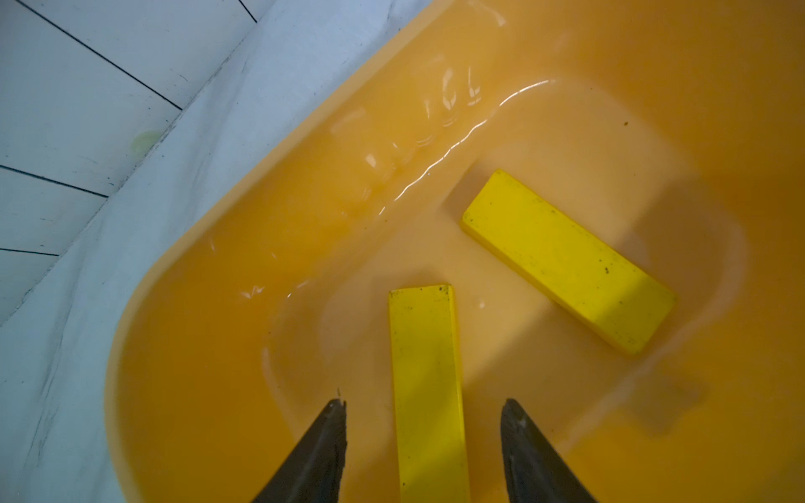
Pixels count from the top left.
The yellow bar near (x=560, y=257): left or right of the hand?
right
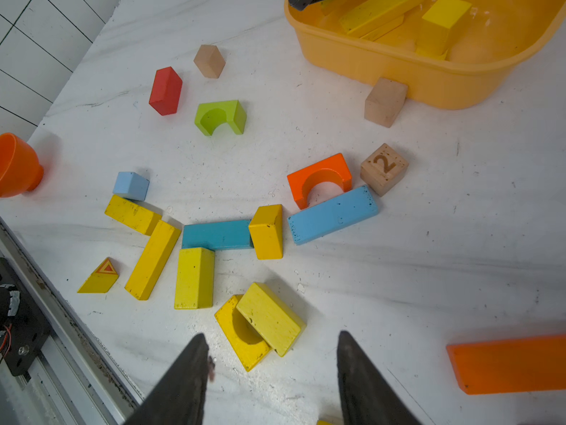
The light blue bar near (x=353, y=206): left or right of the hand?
right
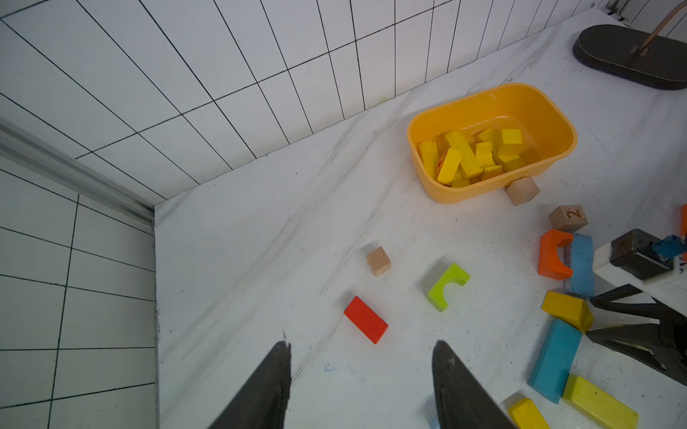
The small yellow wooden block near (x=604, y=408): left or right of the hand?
right
